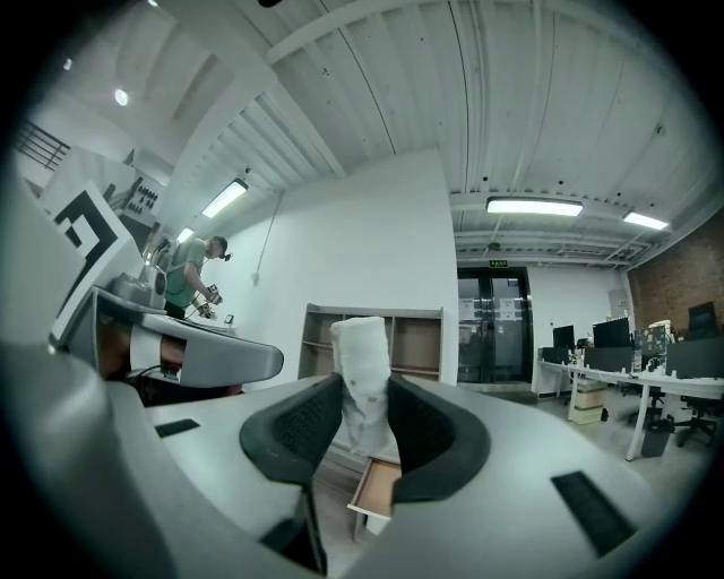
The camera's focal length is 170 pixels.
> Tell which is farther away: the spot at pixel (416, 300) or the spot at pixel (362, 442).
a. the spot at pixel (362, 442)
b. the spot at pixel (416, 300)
b. the spot at pixel (416, 300)
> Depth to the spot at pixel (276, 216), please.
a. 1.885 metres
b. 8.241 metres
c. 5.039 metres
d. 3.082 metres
a. 1.885 metres
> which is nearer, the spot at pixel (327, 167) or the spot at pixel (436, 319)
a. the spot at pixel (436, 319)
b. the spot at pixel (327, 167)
a. the spot at pixel (436, 319)
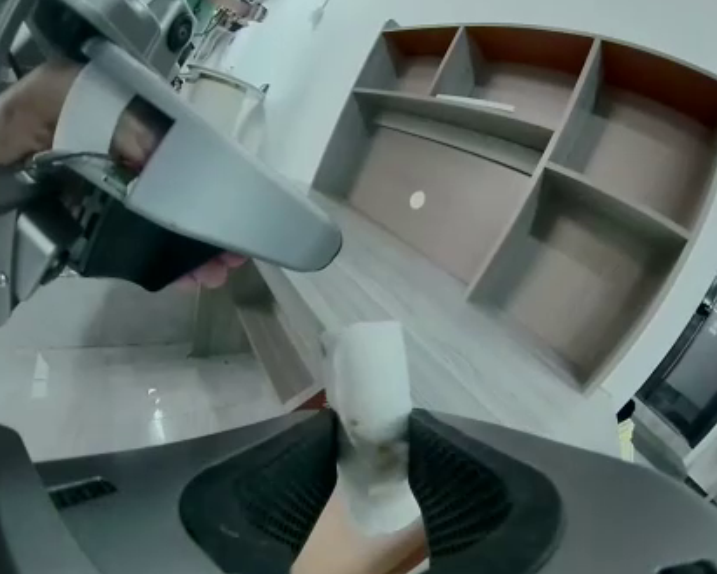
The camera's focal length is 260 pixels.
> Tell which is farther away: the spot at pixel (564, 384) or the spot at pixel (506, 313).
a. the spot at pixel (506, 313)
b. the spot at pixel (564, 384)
a. the spot at pixel (506, 313)
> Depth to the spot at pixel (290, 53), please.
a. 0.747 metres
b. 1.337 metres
b. 1.337 metres
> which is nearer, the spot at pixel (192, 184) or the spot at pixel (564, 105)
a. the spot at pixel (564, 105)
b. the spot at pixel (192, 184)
b. the spot at pixel (192, 184)
